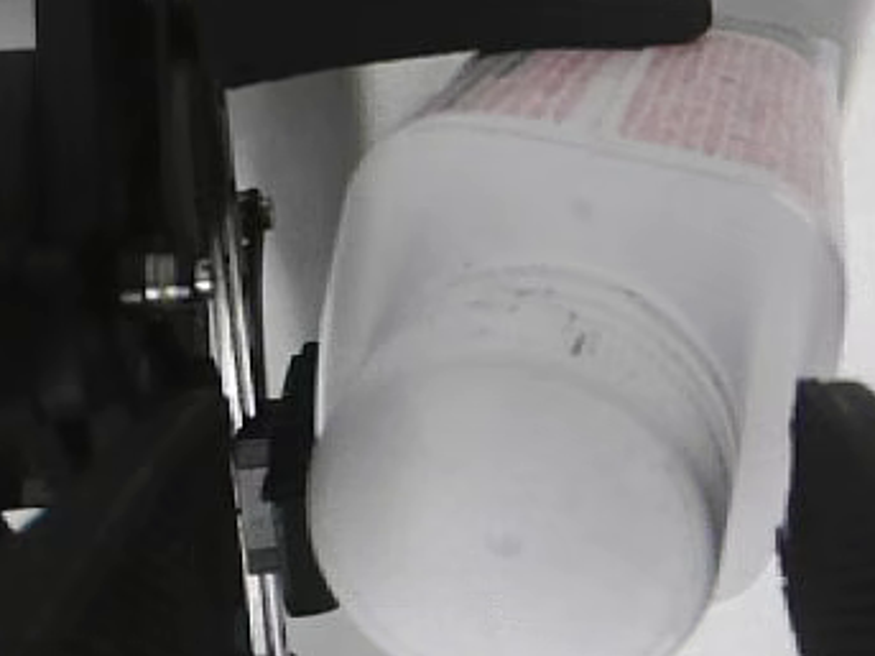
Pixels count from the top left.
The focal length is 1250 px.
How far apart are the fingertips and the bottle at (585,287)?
Around 21 mm, I'd say.
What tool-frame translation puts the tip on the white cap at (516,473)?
0 mm to the right, 10 mm up and 13 mm back.
